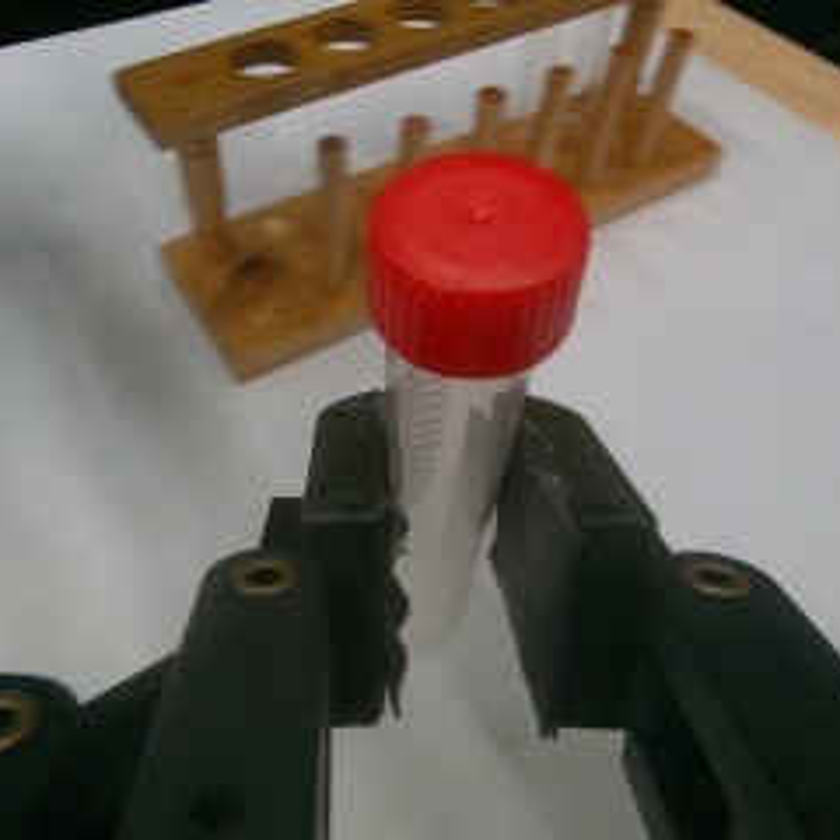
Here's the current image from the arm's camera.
Q1. How far should the jaws open to grab the red cap in mm? No need to be exact.
A1. 15

